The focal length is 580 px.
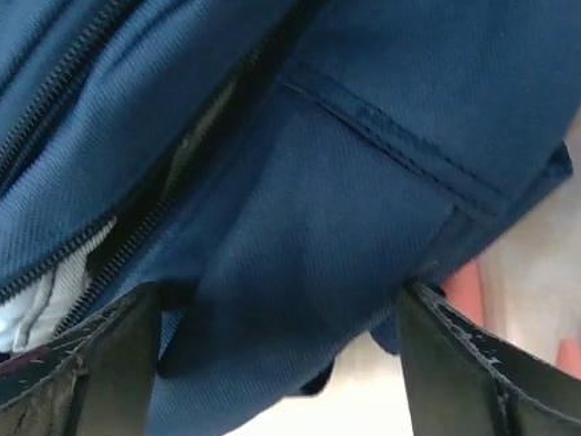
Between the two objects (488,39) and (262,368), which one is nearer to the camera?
(488,39)

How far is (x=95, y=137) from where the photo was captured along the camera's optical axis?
0.111 m

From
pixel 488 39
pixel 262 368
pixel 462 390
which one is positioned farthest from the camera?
pixel 262 368

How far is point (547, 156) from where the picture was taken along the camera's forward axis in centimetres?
12.8

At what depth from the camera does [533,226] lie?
16.5 cm

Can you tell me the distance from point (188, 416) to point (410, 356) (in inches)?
2.25

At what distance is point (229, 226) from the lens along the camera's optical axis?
13.3 cm

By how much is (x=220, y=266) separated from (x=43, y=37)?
2.37 inches

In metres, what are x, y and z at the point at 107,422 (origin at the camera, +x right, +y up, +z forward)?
(-0.032, -0.036, 0.102)

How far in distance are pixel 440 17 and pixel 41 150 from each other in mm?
88

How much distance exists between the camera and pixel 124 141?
0.114m

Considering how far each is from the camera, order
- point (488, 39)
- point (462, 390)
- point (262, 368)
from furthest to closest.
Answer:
point (262, 368) → point (488, 39) → point (462, 390)

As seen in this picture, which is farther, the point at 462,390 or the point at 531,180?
the point at 531,180

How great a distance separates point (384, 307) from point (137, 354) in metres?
0.058

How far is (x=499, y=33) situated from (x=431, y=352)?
67 millimetres

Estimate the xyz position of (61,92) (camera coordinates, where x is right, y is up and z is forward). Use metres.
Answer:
(-0.045, 0.025, 0.114)

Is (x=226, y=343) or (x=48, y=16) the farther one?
(x=226, y=343)

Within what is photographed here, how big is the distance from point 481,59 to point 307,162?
4.3 cm

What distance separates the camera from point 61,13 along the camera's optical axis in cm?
11.1

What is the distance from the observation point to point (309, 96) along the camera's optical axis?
12.6 centimetres

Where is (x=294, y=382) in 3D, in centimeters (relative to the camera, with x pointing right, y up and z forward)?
(0.1, -4.1, 14.2)

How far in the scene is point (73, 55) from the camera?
11.1 cm

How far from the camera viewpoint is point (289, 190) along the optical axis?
0.423 feet
